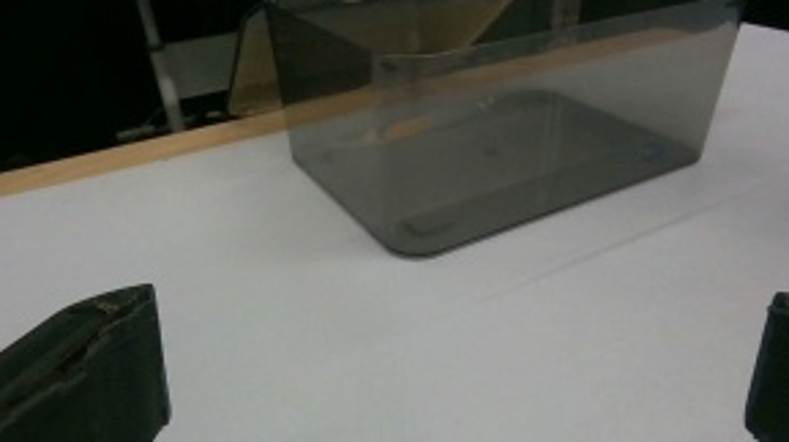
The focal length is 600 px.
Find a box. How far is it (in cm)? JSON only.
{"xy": [506, 113], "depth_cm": 27.2}
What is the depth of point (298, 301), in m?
0.273
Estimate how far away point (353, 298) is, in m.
0.273
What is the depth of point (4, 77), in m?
1.546
